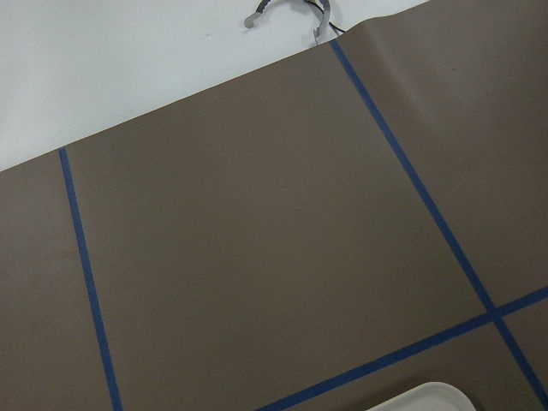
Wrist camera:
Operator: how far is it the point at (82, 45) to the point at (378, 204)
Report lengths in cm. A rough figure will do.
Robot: 63 centimetres
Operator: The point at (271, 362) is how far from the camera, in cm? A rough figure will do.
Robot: 42 centimetres
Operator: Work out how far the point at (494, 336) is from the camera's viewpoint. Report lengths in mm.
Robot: 402 millimetres
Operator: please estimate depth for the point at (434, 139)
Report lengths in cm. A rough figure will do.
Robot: 48 centimetres
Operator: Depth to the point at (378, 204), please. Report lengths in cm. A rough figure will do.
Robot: 46 centimetres
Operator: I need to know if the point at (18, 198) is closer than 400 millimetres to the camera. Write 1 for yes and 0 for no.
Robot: 0
